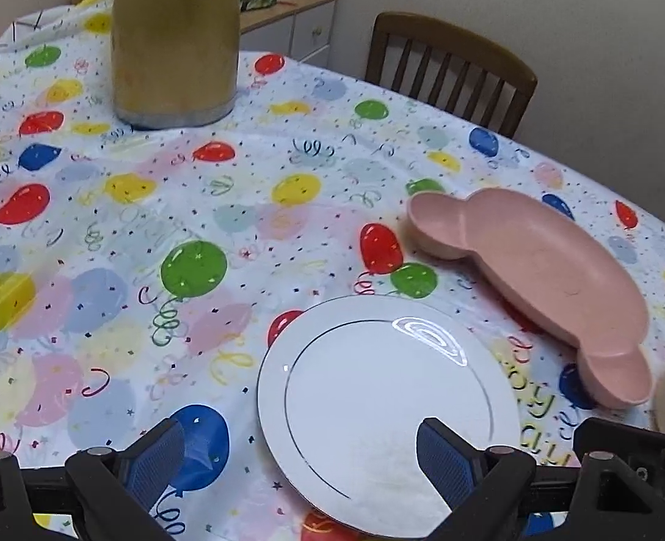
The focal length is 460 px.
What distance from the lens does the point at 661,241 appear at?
1.609 feet

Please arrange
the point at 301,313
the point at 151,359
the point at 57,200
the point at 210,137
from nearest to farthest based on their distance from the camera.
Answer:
the point at 151,359, the point at 301,313, the point at 57,200, the point at 210,137

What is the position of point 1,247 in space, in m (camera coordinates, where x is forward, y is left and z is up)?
(0.271, 0.240, 0.023)

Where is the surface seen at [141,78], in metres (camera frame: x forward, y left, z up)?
(0.400, 0.185, 0.196)

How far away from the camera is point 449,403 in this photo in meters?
0.263

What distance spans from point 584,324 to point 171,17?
0.455m

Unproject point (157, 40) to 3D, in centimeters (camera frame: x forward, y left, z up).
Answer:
(37.4, 16.1, 22.4)

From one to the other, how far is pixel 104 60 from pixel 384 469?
0.539 m

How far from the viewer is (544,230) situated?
40.6 cm

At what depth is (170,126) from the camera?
0.437m

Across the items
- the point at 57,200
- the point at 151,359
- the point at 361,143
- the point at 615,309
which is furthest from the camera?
the point at 361,143

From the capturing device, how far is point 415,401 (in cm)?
26.1

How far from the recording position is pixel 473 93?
1.093 m

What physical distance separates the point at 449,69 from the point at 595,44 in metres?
0.414

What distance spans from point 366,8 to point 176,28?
90.1 cm

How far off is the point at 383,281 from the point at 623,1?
3.698ft

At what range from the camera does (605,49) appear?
0.939 metres

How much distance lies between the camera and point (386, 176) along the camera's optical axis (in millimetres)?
426

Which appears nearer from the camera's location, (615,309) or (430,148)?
(615,309)

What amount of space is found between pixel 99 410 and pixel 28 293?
0.337ft

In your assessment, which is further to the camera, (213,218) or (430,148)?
(430,148)

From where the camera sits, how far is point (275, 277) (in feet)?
1.004

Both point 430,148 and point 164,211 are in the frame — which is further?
point 430,148
